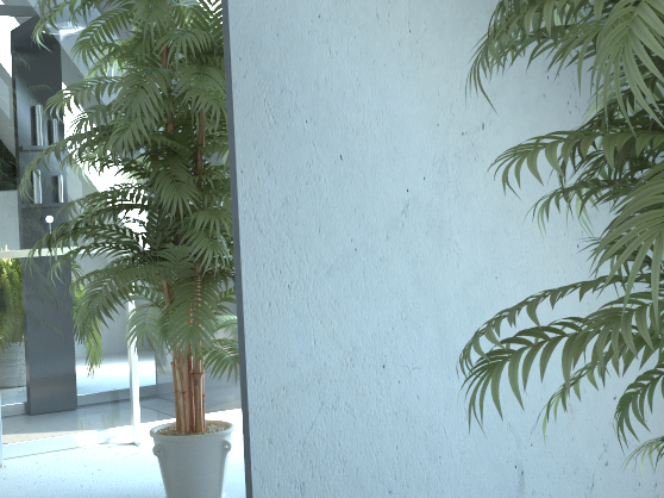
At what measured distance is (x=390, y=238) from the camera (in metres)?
2.62

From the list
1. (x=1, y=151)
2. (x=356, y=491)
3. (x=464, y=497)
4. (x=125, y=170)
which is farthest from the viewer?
(x=464, y=497)

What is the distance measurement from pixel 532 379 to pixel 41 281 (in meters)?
1.38

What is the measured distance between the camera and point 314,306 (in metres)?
2.50

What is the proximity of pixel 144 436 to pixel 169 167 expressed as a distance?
0.59m

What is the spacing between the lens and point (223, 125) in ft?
7.80

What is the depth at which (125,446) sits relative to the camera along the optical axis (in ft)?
7.37

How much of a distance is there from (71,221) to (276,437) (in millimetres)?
693

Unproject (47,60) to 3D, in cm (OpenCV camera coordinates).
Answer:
(-59, -39, 215)

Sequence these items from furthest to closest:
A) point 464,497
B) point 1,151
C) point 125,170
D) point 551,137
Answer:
point 464,497
point 125,170
point 1,151
point 551,137

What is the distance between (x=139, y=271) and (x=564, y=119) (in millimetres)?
1324

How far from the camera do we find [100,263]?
2.22 meters

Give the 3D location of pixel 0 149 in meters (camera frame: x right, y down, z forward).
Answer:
(-0.67, -0.20, 2.09)

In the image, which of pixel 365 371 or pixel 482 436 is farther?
pixel 482 436

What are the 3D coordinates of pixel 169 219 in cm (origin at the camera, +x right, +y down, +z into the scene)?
(-36, -6, 230)

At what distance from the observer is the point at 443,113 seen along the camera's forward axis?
2.72m

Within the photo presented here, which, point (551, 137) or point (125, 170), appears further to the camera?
point (125, 170)

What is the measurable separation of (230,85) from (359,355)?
2.36 ft

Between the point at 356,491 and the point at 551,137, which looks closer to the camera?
the point at 551,137

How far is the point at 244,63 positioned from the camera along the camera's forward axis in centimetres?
239

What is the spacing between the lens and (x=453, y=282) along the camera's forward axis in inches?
108

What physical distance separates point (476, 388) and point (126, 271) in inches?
35.7

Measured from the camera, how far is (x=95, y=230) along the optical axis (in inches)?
87.0
